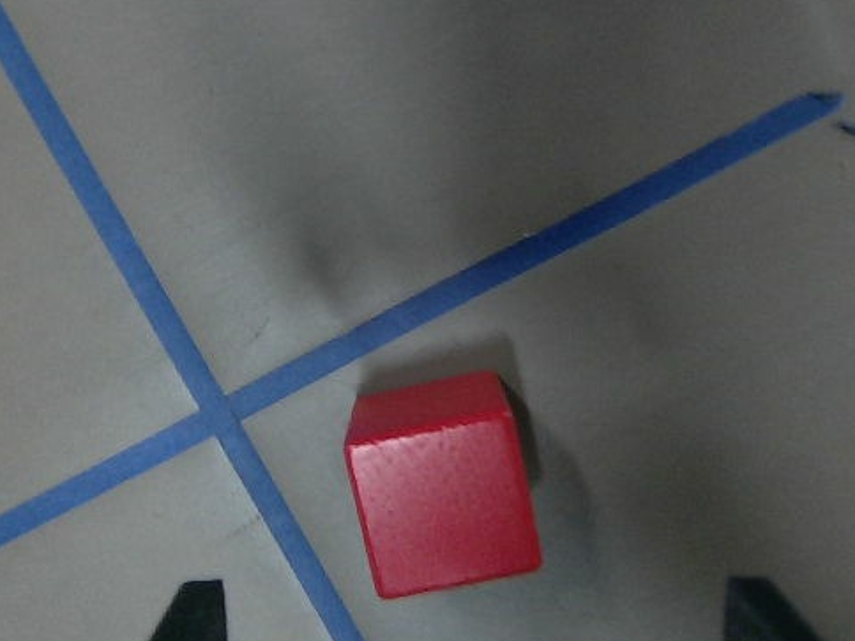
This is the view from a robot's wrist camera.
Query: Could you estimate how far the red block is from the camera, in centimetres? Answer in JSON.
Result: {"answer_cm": 22.7}
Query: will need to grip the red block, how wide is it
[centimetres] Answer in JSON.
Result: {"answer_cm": 4.7}
